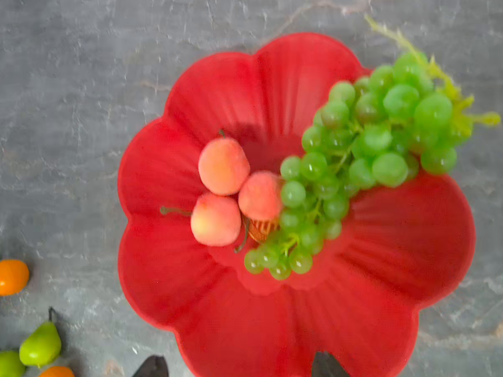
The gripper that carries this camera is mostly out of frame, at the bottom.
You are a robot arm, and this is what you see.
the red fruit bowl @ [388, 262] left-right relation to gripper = right
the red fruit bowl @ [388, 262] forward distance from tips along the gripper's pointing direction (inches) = 4.3
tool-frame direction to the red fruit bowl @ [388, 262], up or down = down
